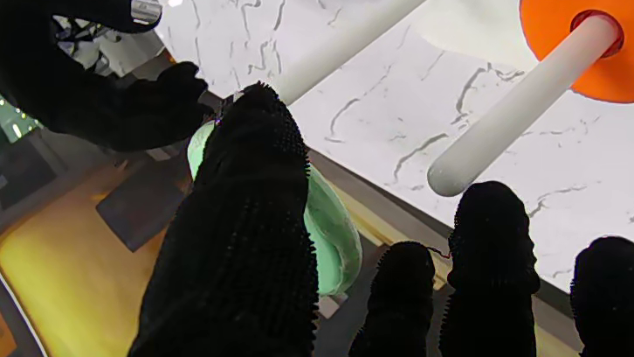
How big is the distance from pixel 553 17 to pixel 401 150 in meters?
0.282

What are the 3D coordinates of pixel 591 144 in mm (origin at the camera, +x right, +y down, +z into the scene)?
(138, -17, 228)

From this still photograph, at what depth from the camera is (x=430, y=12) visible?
0.676 ft

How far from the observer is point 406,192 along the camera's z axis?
45.5 centimetres

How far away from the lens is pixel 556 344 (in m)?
0.538

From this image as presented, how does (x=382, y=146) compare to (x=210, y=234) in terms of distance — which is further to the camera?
(x=382, y=146)

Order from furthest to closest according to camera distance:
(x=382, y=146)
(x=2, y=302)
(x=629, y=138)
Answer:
(x=2, y=302) → (x=382, y=146) → (x=629, y=138)

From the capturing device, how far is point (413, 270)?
157 mm

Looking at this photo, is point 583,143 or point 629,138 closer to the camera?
point 629,138

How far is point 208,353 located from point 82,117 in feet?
0.850

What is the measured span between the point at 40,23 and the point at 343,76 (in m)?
0.217

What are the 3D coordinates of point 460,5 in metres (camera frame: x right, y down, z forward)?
(0.058, -0.069, 0.188)

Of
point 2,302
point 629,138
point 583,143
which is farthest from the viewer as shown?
point 2,302

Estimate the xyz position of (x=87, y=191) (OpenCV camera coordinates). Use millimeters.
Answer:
(-474, 27, 1040)

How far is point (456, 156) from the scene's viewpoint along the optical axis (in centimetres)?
10.7

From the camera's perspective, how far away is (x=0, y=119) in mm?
4930

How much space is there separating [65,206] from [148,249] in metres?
0.276

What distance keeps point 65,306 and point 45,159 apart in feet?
1.444

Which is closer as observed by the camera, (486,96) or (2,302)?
(486,96)

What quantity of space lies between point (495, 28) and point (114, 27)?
196 mm

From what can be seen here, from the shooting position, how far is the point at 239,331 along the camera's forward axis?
64 mm

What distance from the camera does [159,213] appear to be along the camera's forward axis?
3.042 feet

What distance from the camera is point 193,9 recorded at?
1.915ft
